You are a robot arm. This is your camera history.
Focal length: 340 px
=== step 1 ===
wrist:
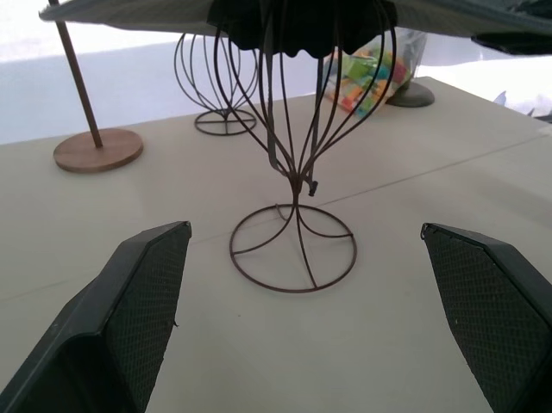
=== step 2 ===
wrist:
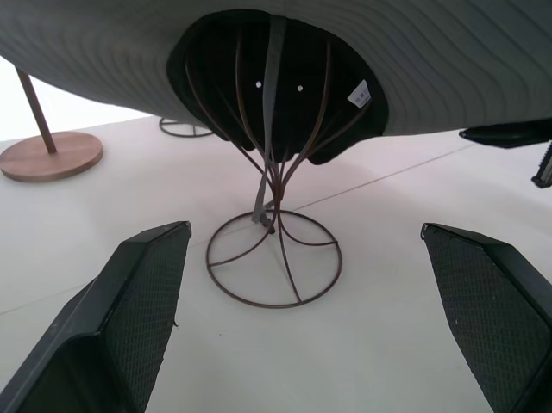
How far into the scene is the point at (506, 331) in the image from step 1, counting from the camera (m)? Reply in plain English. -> The depth is 0.068m.
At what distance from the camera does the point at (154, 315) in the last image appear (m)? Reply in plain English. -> Close to 0.074m.
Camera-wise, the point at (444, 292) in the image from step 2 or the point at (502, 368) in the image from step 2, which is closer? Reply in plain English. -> Closer: the point at (502, 368) in the image from step 2
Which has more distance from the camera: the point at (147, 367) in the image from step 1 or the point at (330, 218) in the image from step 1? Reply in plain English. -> The point at (330, 218) in the image from step 1 lies farther out.
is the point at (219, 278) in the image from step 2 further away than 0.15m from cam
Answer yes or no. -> yes
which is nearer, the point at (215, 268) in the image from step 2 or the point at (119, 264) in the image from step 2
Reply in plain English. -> Pretty sure it's the point at (119, 264) in the image from step 2.
